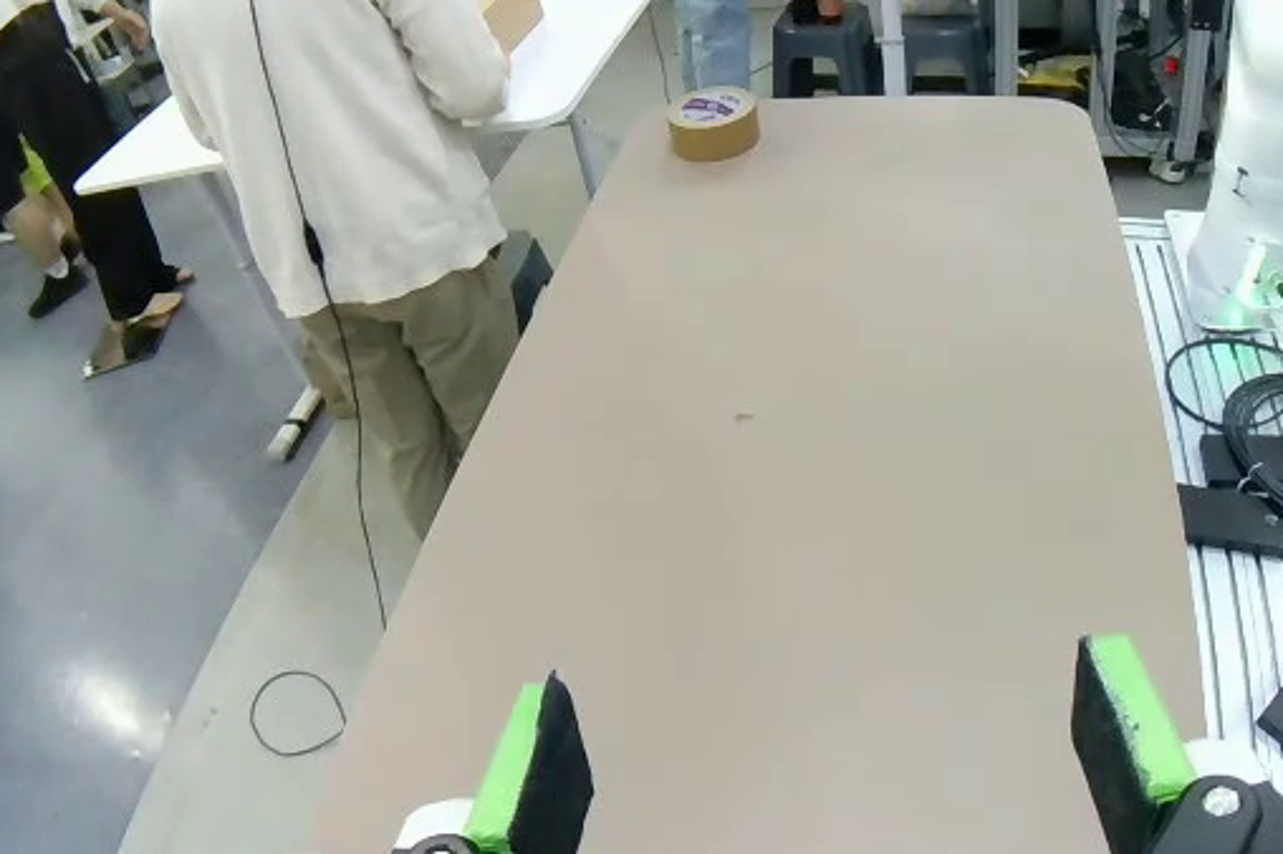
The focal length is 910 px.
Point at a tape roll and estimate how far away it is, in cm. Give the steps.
Location: (713, 122)
Edges: (670, 123), (758, 123)
Size in pixels = 758 − 670 = 88 px
Physical size ≈ 10.7 cm
Distance = focal length × physical size ÷ size in pixels = 910 × 10.7 ÷ 88 = 110.6 cm
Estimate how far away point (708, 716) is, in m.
0.586
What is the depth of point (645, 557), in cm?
68.4
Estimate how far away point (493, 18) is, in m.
1.354
